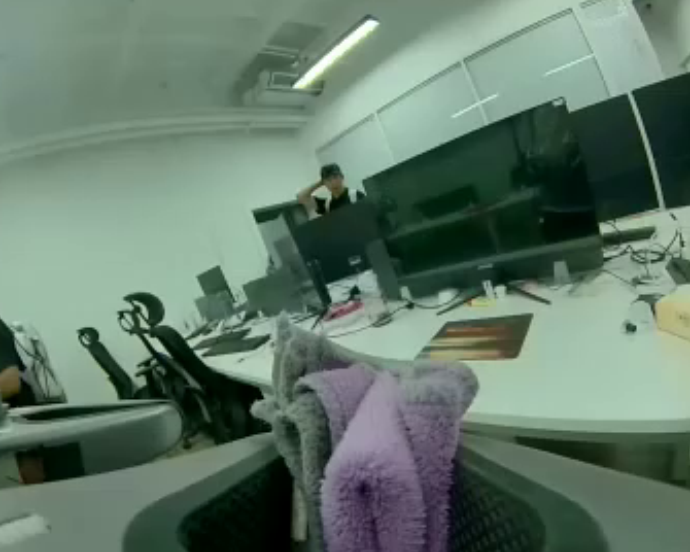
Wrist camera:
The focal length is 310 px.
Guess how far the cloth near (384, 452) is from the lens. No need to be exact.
about 7 centimeters

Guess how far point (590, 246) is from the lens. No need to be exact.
about 64 centimeters

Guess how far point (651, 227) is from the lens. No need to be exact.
about 77 centimeters

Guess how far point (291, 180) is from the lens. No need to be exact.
about 422 centimeters

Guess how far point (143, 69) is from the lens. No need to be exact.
about 257 centimeters

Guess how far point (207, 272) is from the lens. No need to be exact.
about 285 centimeters

